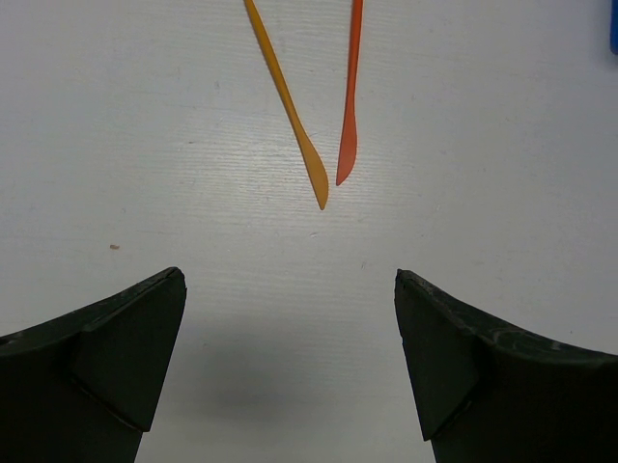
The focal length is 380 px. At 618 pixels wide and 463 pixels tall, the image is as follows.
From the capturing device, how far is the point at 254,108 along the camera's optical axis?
0.310 meters

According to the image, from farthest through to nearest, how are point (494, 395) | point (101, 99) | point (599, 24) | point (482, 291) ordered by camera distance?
point (599, 24)
point (482, 291)
point (101, 99)
point (494, 395)

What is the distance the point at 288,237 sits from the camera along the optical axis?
12.22 inches

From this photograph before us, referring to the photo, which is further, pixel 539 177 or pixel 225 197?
pixel 539 177

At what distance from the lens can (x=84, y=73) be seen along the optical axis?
294 millimetres

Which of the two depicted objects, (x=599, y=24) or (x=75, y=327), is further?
(x=599, y=24)

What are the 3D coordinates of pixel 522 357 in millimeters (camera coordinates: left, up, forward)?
(-37, -21, 63)

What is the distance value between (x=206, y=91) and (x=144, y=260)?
0.475 feet

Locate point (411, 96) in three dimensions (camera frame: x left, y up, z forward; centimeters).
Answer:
(-9.5, 12.0, 32.7)

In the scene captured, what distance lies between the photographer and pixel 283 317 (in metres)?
0.308

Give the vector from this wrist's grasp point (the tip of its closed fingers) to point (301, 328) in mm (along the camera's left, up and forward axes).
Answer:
(-5, -59, 160)

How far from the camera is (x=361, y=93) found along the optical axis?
12.66 inches

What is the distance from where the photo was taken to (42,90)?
290mm

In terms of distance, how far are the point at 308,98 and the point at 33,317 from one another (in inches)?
10.87

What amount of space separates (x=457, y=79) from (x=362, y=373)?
0.881ft

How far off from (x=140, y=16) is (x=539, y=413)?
1.171ft

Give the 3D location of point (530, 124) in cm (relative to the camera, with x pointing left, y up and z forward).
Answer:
(-20.8, 10.0, 34.0)

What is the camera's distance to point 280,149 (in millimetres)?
312

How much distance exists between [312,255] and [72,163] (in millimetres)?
201

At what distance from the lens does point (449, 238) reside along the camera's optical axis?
1.074ft

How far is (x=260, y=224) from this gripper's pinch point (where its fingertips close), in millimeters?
163

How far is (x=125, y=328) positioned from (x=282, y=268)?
210 millimetres

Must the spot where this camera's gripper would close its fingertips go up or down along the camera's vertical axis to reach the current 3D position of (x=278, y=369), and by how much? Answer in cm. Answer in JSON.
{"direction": "down", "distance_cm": 9.2}

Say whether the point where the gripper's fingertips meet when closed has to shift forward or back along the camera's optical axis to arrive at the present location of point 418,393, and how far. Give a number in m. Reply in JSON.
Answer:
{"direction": "back", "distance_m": 0.032}

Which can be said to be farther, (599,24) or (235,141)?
(599,24)

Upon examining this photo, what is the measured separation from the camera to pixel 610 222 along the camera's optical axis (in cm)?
34.7

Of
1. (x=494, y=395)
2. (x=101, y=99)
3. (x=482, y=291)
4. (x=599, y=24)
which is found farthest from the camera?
(x=599, y=24)
